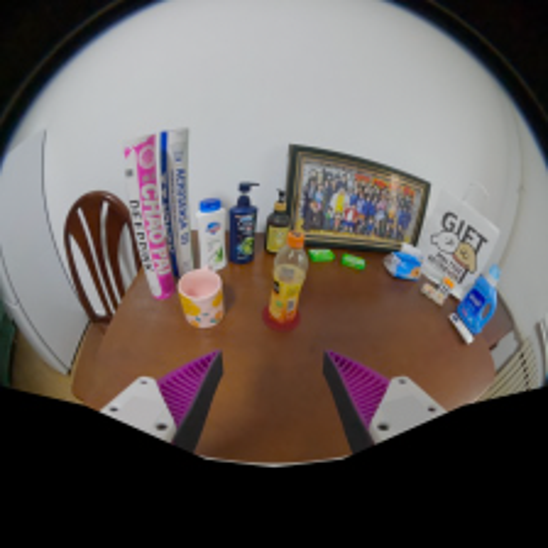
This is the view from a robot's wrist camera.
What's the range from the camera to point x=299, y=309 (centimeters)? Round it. about 53 cm
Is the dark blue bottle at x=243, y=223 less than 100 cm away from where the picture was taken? yes
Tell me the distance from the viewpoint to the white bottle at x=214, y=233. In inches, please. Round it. about 21 in
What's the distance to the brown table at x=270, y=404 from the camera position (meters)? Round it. about 0.33 m
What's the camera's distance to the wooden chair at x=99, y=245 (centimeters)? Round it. about 60 cm
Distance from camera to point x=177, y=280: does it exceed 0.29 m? yes
